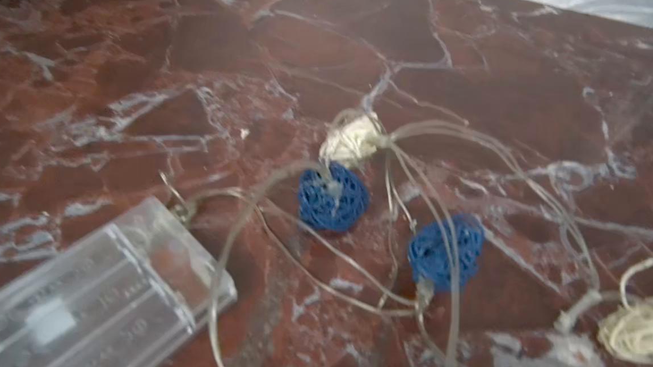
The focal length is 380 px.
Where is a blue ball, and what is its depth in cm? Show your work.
Position in the image: (333, 202)
Endpoints: (298, 193), (368, 199)
Span in pixels = √((368 − 298)² + (199 − 193)²) = 70 px
True span ≈ 3.2 cm
Distance from the camera = focal length × true span / span in pixels = 380 × 3.2 / 70 = 17.4 cm
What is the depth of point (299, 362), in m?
0.146
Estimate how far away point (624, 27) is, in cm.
36.7
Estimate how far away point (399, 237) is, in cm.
18.7
